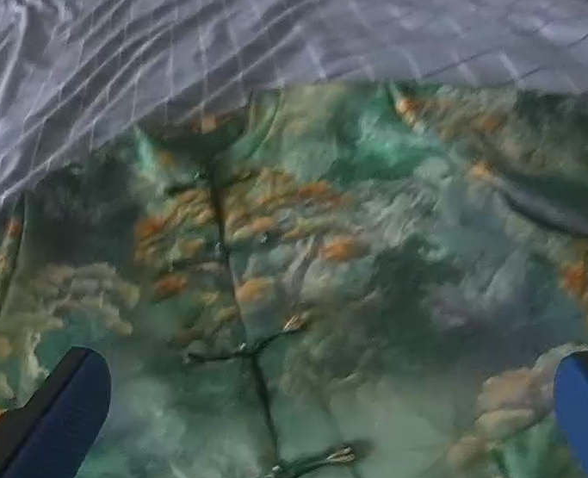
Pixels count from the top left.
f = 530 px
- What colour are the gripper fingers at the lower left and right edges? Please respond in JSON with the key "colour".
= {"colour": "blue"}
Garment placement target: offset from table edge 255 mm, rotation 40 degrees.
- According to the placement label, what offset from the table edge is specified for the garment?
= 255 mm
- What depth does the camera see the spot at pixel (126, 443) at (millimetres)?
= 309
- What is the distance between the camera and the spot at pixel (331, 62) (millimetres)?
= 639
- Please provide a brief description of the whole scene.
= A garment with a mottled green and orange pattern and dark knotted fastenings down its front is laid out flat. Grey fabric with pale lines lies along the top of the view. Two blue gripper fingers are visible at the lower left and right edges.
- Which is nearer to the camera, would you say: the spot at pixel (223, 117) or the jacket at (333, 322)?
= jacket at (333, 322)
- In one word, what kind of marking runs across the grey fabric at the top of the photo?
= Lines
- From this vantage point, how far off is the spot at pixel (263, 164) (millimetres)?
= 509
